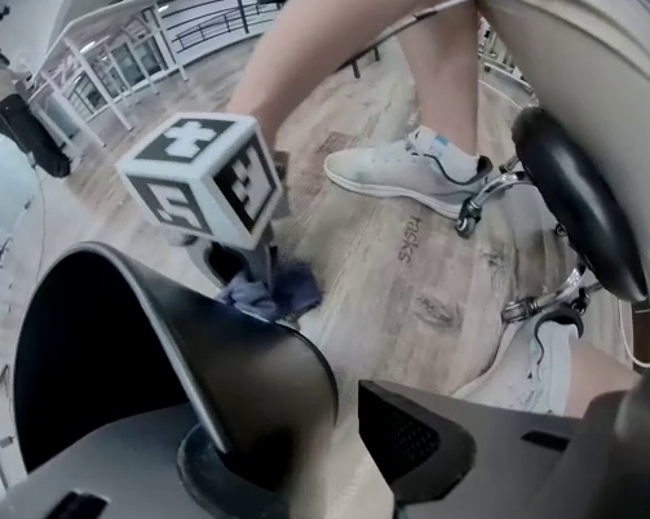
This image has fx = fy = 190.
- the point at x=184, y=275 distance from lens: 13 in
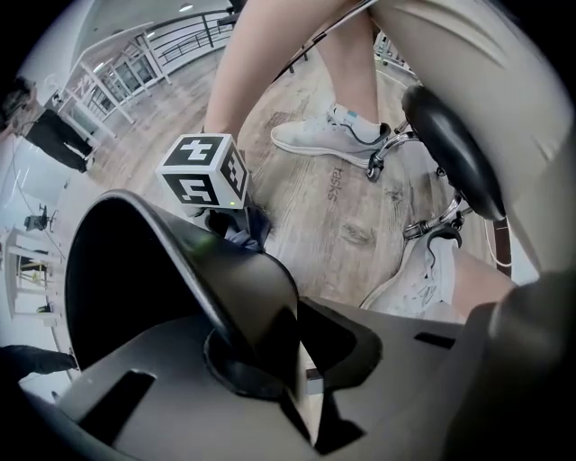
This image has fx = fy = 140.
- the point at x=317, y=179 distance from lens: 13 in
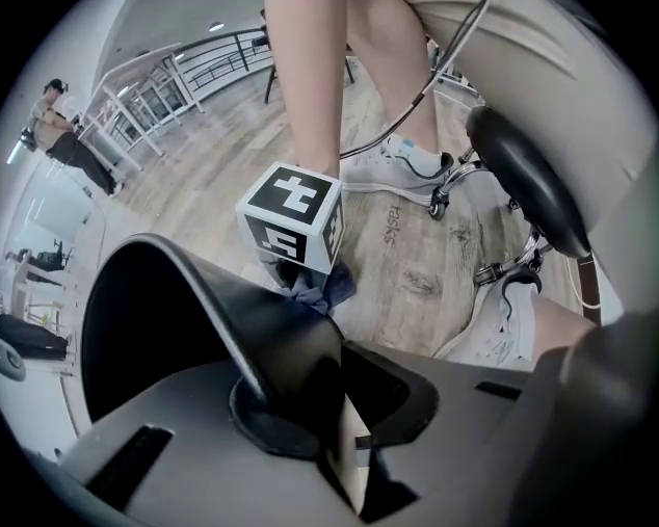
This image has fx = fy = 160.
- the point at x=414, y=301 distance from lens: 10 in
